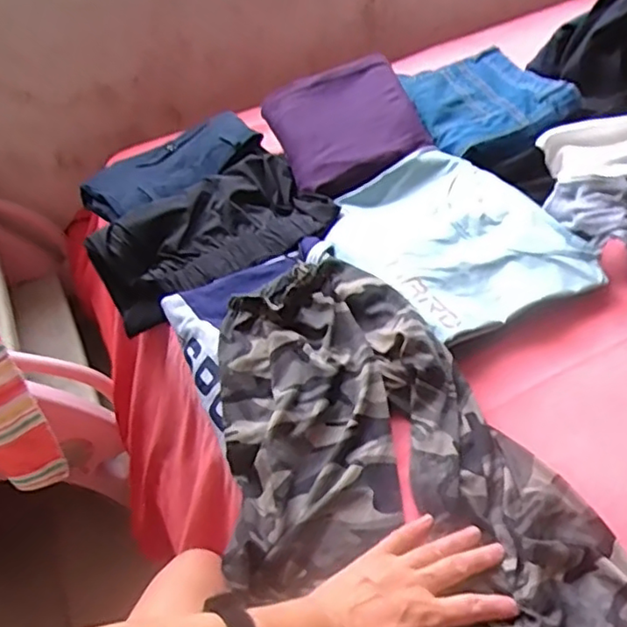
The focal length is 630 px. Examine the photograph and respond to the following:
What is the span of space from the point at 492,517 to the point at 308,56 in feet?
3.177

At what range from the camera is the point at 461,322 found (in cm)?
65.0

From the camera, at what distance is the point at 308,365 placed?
2.053ft

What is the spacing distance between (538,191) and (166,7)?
0.648 metres

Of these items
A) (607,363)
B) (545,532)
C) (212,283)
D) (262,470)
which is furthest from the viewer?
(212,283)

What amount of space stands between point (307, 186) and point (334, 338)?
262 mm

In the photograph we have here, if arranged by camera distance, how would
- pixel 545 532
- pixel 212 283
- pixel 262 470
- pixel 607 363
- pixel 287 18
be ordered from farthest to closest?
pixel 287 18
pixel 212 283
pixel 607 363
pixel 262 470
pixel 545 532

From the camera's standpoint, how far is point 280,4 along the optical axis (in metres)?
1.128

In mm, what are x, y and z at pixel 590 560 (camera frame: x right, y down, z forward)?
(223, 199, 505)

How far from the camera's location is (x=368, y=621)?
46.4cm

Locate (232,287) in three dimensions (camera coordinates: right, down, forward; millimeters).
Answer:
(-93, -30, 725)

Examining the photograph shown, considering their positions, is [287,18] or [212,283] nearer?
[212,283]

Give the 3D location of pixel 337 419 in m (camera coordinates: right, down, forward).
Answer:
(0.023, 0.101, 0.603)

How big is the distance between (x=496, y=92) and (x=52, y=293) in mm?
824

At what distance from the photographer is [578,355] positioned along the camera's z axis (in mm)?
651

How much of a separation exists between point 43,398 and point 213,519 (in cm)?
32.2

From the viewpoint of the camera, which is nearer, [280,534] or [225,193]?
[280,534]

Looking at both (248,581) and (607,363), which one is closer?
(248,581)

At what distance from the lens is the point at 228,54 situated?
1.125 meters

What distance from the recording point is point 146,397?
84.5cm

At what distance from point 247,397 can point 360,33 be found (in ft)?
2.893

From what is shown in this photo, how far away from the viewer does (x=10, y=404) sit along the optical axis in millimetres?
722

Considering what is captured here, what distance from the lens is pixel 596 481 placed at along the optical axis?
1.842 ft
